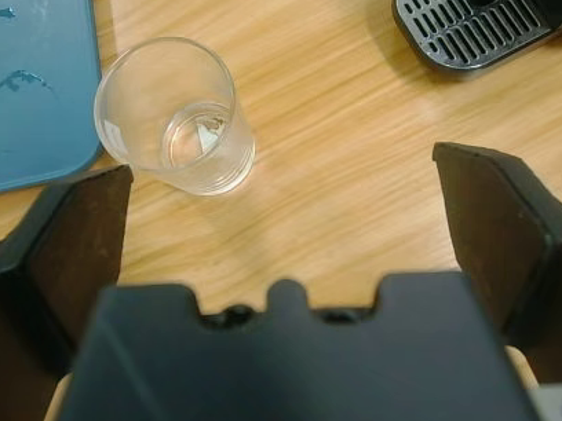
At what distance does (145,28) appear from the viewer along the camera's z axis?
0.299 m

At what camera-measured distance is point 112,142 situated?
0.670ft

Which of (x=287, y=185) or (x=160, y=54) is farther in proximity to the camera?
(x=287, y=185)

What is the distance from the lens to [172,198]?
0.279 m

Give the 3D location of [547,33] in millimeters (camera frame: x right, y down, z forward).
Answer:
(162, -108, 244)

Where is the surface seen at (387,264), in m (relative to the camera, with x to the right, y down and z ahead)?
(0.067, 0.034, 0.259)

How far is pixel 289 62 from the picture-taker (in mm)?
284

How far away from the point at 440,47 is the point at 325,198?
118 mm

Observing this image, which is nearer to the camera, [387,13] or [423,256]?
[423,256]

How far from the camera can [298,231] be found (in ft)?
0.878

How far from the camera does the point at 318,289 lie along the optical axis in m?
0.261

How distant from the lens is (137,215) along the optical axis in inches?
11.05

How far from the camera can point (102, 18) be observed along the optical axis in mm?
304

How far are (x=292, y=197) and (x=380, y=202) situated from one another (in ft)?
0.188

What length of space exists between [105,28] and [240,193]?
0.166 metres

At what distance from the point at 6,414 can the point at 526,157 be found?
11.24 inches

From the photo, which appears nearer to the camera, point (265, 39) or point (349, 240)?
point (349, 240)
